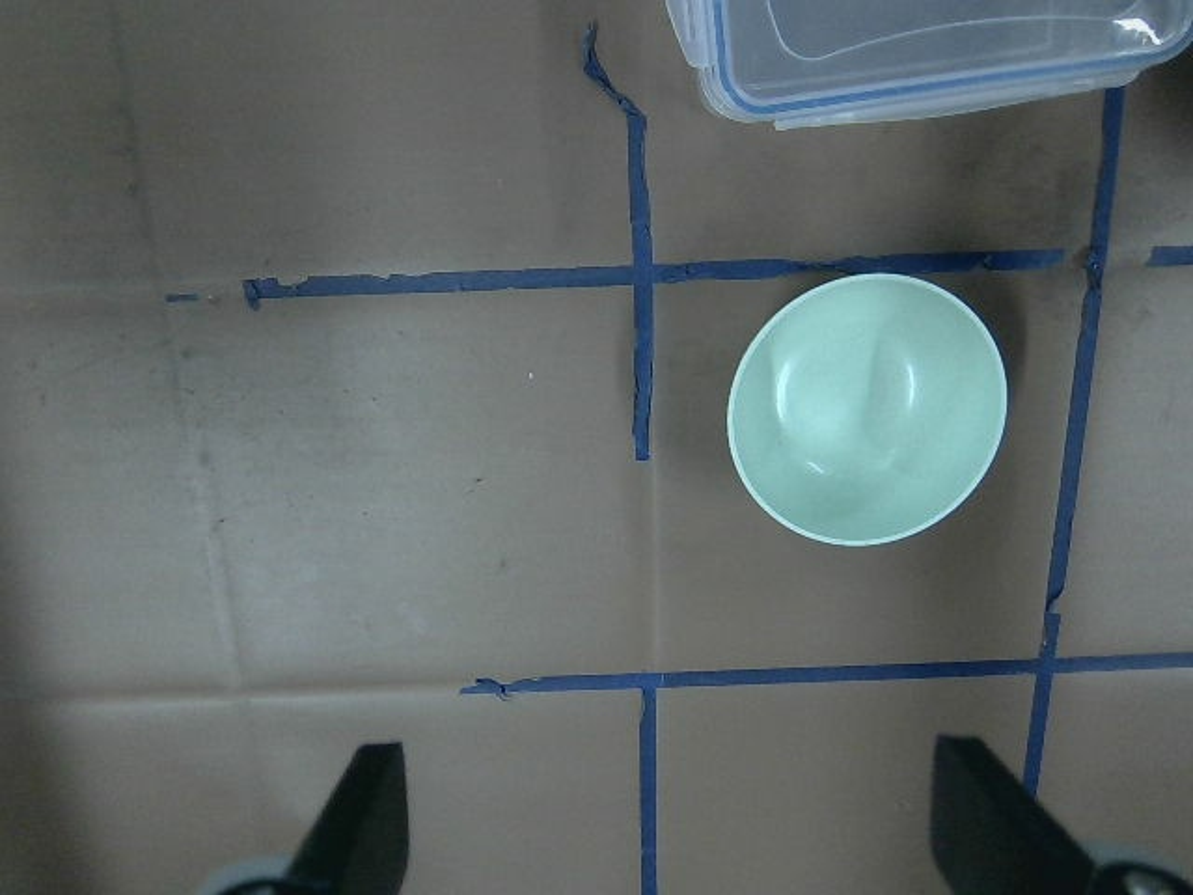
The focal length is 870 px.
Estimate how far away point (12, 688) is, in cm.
50.6
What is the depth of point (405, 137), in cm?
42.5
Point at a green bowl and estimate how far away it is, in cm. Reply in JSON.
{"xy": [867, 396], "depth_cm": 45.8}
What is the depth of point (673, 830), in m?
0.538
